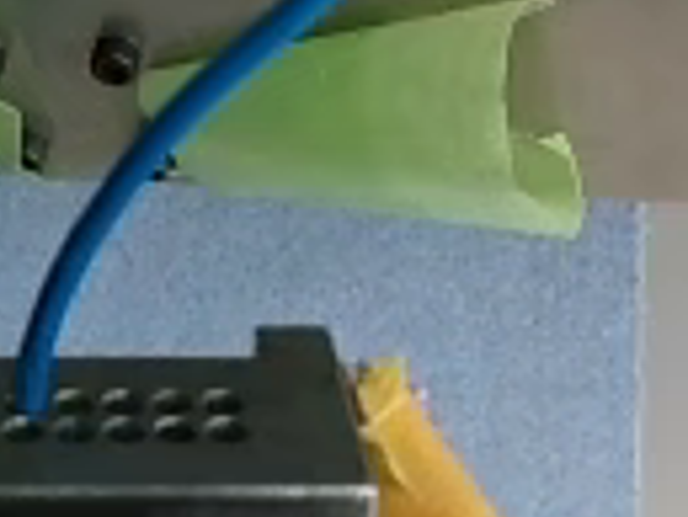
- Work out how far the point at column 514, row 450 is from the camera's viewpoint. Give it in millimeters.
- 468 millimeters
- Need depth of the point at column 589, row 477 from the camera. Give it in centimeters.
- 47.4 centimeters
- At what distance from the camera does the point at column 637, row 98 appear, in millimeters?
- 322 millimeters
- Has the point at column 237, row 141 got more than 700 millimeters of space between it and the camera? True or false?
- false
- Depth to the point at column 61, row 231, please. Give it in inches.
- 16.2 inches
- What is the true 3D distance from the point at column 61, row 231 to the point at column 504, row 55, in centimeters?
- 15.0 centimeters
